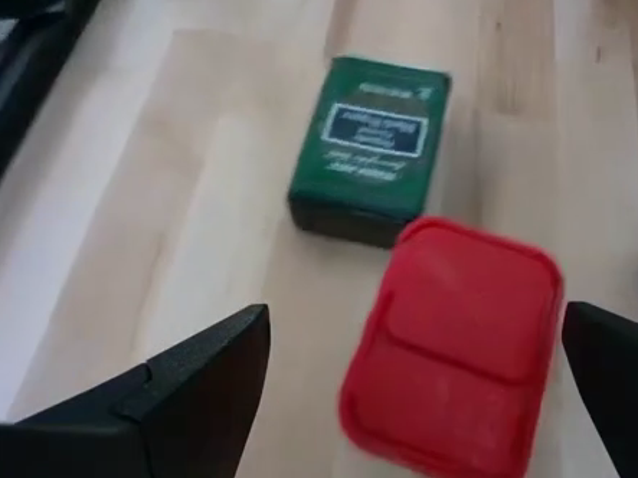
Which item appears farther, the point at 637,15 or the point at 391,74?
the point at 637,15

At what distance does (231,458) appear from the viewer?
0.088m

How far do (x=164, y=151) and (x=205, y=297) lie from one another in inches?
3.24

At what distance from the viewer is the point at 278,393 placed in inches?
7.52

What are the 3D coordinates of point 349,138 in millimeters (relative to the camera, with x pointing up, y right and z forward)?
(43, 14, 203)

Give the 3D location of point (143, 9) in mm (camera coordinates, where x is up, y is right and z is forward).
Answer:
(137, -103, 291)

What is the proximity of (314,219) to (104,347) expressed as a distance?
10.3 cm

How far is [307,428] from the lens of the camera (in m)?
0.184

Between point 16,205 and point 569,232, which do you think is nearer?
point 569,232

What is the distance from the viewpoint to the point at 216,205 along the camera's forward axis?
0.230m

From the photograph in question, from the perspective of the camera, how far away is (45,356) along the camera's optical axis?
0.208 metres

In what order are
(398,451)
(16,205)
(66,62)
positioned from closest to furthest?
1. (398,451)
2. (16,205)
3. (66,62)

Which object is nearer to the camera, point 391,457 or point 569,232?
point 391,457

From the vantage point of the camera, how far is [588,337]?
0.293 feet

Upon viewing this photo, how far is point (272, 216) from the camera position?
22.5 cm

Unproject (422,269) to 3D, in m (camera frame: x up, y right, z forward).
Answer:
(-0.008, 0.028, 0.122)

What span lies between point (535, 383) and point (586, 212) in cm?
13.6

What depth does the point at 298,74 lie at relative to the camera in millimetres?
260

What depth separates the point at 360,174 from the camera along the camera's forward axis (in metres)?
0.195

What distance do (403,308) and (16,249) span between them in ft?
0.641

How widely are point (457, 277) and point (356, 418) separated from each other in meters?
0.044

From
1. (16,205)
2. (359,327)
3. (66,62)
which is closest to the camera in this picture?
(359,327)

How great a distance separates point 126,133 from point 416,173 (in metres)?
0.154
